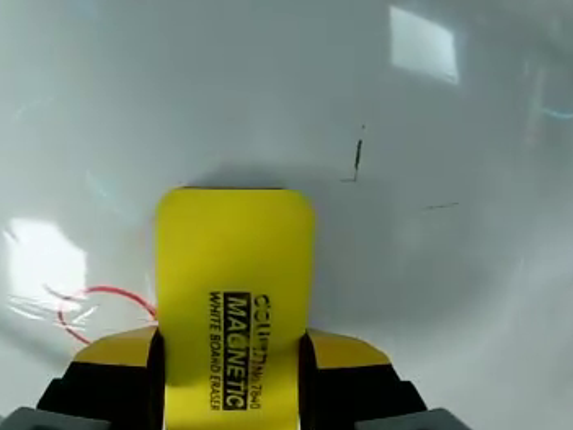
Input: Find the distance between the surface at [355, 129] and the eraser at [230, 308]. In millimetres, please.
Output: ~85 mm.
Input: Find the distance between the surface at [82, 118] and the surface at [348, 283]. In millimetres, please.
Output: ~127 mm.
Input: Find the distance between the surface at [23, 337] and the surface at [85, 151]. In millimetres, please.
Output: ~90 mm.
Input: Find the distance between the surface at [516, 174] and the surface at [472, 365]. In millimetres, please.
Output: ~105 mm.
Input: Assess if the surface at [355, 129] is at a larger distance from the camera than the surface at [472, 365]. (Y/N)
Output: N.
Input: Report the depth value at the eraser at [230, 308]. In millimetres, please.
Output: ~97 mm.
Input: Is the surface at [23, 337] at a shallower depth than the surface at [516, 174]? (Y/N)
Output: Y.
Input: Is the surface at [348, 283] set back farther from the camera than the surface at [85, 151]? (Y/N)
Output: Y.
